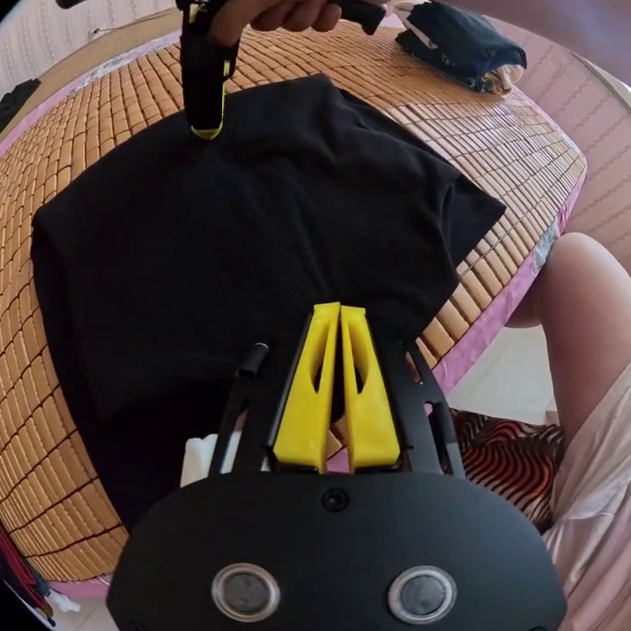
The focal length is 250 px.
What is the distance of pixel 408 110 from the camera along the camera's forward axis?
0.299 meters

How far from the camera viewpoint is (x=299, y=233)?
193 mm

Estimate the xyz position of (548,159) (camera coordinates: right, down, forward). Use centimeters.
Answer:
(56.7, -38.6, 35.7)

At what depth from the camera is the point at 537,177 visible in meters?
0.316

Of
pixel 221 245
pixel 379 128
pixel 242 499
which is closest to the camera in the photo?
pixel 242 499

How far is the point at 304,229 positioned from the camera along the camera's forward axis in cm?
19.7

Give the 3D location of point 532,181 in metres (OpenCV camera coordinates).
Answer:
(0.404, -0.254, 0.308)

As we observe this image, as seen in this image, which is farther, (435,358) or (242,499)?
(435,358)

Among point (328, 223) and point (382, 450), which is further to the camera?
point (328, 223)

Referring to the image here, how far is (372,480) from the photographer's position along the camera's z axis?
50 millimetres

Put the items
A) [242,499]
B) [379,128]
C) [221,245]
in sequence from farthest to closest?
[379,128] → [221,245] → [242,499]

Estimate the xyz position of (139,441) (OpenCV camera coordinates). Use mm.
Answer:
(-132, 92, 146)

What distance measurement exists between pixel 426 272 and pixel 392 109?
298 millimetres

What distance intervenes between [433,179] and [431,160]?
0.031 m

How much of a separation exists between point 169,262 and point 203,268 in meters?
0.029

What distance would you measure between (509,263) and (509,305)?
5.5 centimetres

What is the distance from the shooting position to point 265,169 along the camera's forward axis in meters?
0.204

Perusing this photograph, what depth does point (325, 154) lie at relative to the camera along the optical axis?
21.3 centimetres

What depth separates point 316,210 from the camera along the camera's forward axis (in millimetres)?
203

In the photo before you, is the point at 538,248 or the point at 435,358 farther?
the point at 538,248

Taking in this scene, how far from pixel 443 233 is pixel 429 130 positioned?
8.75 inches

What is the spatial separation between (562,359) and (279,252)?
409mm

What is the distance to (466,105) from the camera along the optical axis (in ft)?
1.150
